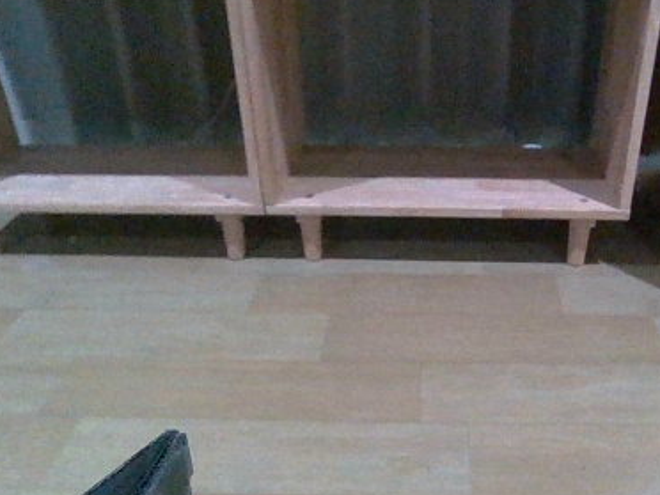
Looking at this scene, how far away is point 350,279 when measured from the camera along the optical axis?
3.801 ft

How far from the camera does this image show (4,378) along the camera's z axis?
978 millimetres

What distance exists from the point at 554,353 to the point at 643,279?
0.264 meters

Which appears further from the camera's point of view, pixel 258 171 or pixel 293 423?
pixel 258 171

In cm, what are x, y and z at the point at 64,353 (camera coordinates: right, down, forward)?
(-36.5, 14.9, 101.8)

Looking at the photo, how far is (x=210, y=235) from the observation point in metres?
1.273

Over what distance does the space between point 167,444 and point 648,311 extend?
3.470ft

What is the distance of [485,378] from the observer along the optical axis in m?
0.917

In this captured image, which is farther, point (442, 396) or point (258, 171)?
point (258, 171)

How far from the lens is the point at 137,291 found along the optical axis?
3.768ft

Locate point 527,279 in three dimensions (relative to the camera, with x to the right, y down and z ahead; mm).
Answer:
(324, 52, 1128)

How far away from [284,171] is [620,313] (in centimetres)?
58.4

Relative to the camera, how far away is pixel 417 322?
41.06 inches

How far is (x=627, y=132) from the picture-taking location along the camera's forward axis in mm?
1068

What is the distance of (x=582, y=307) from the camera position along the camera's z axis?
1044mm

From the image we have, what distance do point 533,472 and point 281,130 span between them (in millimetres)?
688

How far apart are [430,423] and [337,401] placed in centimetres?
12.3

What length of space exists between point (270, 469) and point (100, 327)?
0.397 m

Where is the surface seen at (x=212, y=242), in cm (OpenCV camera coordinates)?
(-19.9, -0.7, 125.1)

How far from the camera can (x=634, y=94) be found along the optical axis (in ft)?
3.401
